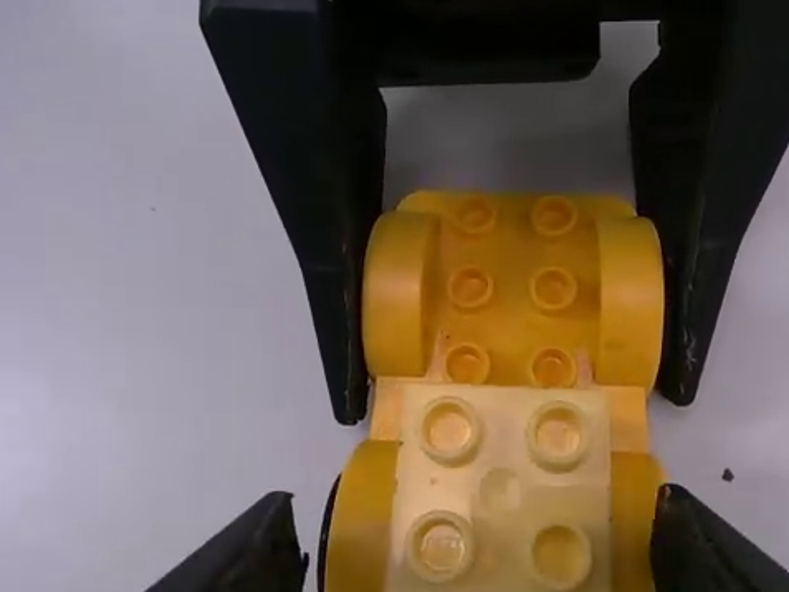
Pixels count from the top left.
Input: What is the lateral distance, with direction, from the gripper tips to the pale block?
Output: 4 millimetres to the right
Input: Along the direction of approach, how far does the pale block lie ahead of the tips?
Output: ~6 millimetres
